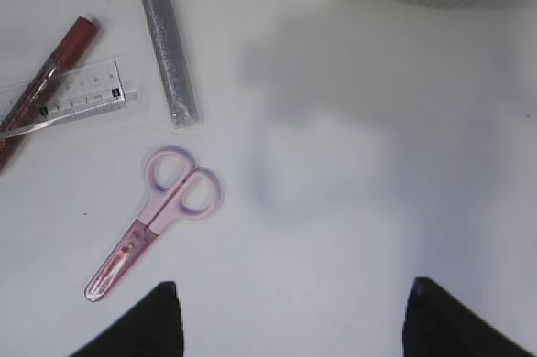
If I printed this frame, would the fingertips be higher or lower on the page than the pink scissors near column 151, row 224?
lower
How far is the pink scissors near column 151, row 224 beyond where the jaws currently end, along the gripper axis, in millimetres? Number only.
170
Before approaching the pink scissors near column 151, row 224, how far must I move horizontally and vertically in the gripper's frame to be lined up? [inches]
left by 3.5 / down by 2.7
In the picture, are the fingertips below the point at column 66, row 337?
no
